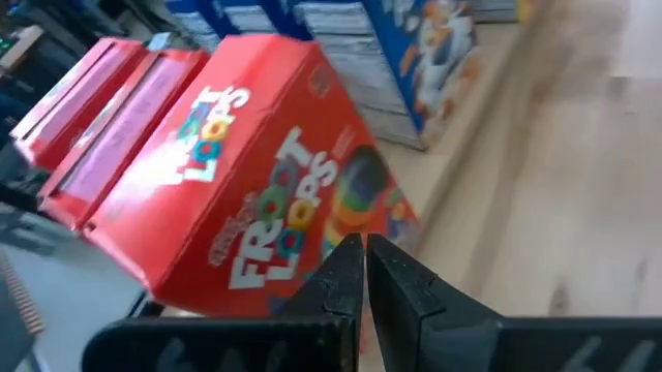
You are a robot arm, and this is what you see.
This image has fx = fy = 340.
<question>What's the camera depth reading for the surface at x=495, y=37? Round it.</question>
<answer>22cm</answer>
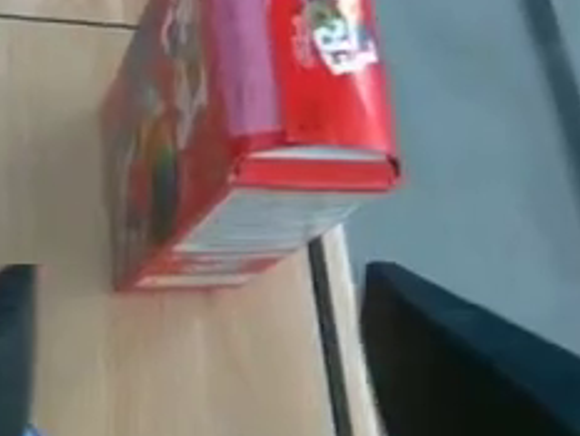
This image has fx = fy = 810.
<question>What's the camera depth reading for the surface at x=558, y=123? Round it.</question>
<answer>165cm</answer>
